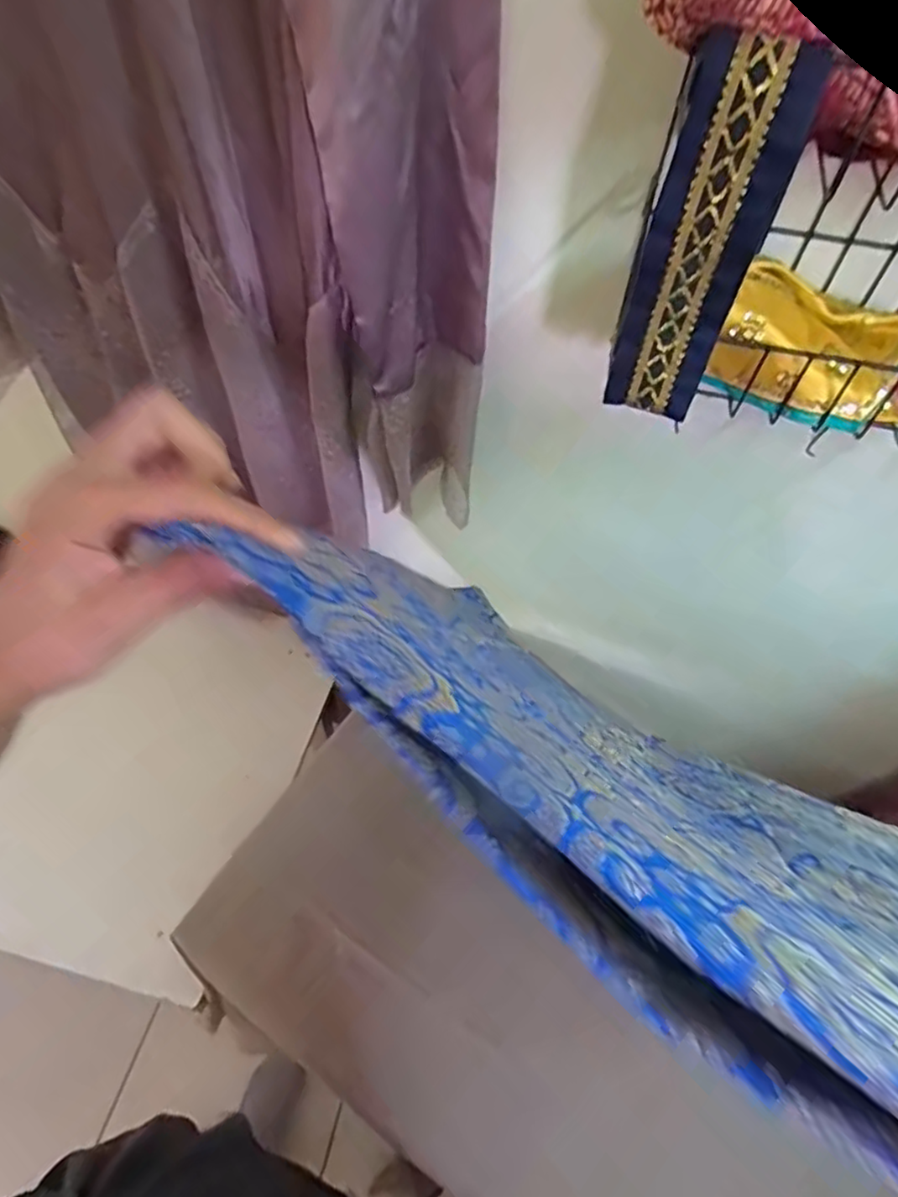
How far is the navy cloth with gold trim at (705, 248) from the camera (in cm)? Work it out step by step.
Edge pixels: (768, 39), (655, 415)
True size ≈ 19.9 cm
Size in the image = sqrt((768 - 655)^2 + (415 - 39)^2) = 393 px
Focal length ≈ 640 px
Distance = focal length * true size / size in the image = 640 * 19.9 / 393 = 32.4 cm
